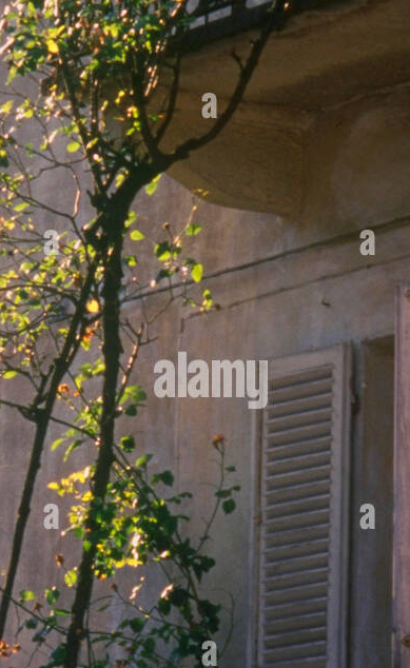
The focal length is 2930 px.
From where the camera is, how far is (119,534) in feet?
37.3

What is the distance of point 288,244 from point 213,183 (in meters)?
0.40

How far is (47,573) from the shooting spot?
41.1 feet

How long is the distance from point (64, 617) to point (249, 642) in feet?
4.37

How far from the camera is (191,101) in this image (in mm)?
11701

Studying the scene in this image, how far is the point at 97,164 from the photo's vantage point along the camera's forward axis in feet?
37.6

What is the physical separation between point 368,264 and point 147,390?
1315mm

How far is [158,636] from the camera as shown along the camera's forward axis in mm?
11772

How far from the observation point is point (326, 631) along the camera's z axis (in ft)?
35.9

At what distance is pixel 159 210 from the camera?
41.0 feet

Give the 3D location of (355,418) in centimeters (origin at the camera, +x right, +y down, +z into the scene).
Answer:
(57, 32, 1118)

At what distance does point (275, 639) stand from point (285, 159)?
200 centimetres

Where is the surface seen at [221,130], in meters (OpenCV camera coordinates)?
(0.07, -0.79, 11.45)

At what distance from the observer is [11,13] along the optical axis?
11.6 m

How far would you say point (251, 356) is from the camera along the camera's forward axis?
1182 cm

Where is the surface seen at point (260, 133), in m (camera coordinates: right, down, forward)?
(0.22, -0.81, 11.82)

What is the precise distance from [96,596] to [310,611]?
4.82 feet

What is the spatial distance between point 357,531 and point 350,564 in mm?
147
